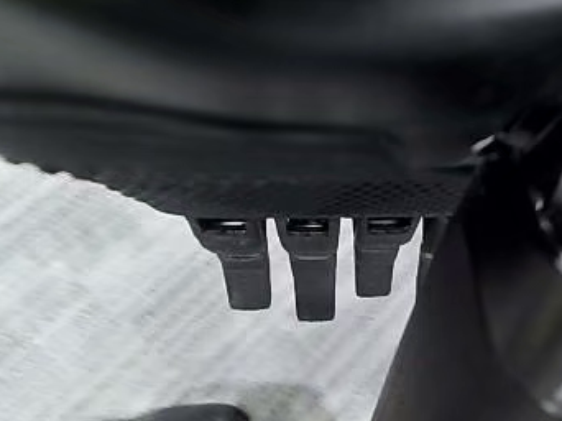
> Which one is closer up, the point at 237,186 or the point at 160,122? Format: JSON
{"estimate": "point at 160,122"}
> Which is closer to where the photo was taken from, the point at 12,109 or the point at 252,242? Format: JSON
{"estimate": "point at 12,109"}
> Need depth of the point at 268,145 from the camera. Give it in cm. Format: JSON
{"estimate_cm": 6.9}
